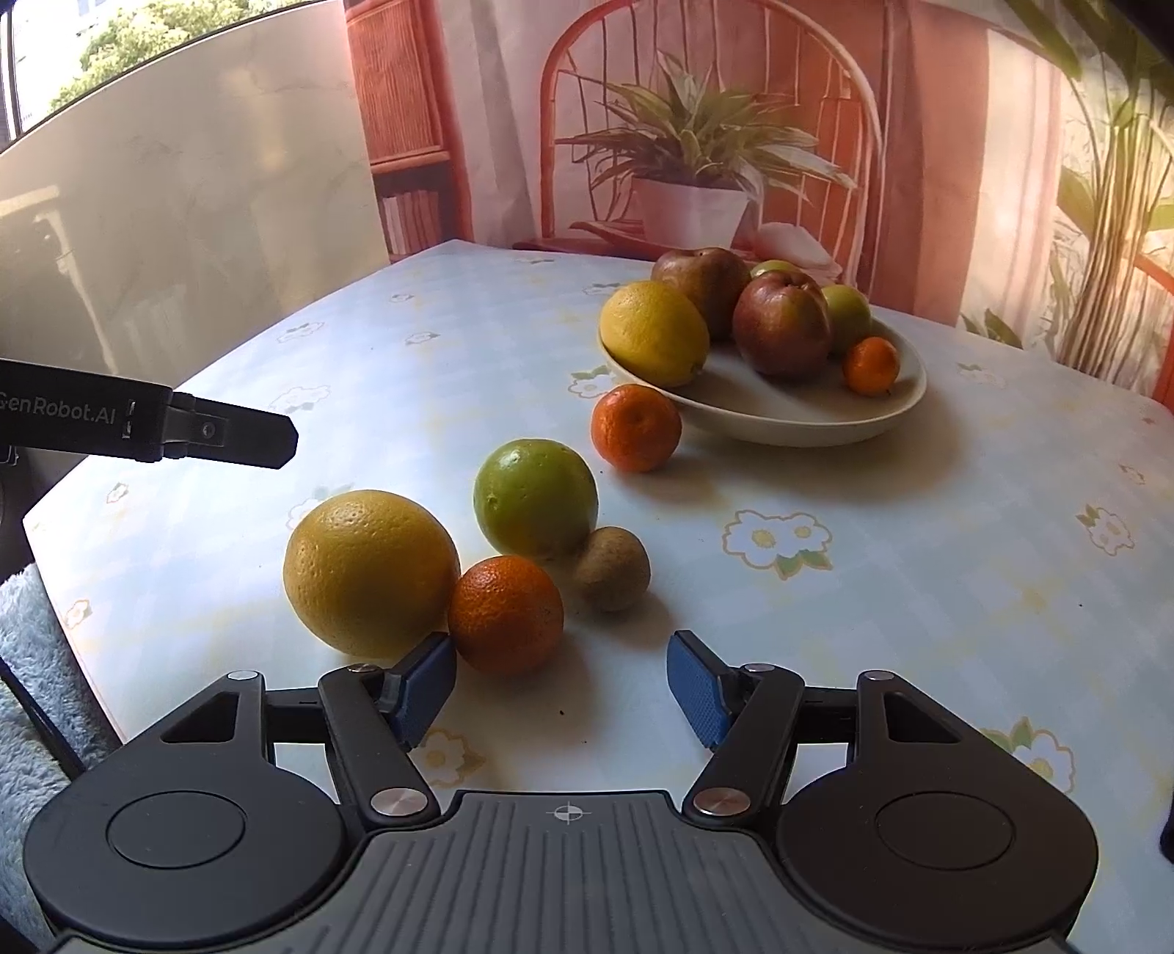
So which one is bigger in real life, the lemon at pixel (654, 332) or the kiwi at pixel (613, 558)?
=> the lemon
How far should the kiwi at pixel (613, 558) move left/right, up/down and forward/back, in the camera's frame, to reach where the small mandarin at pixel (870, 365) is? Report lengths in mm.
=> right by 152 millimeters; up by 96 millimeters; forward by 81 millimeters
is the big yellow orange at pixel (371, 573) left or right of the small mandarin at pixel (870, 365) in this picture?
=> left
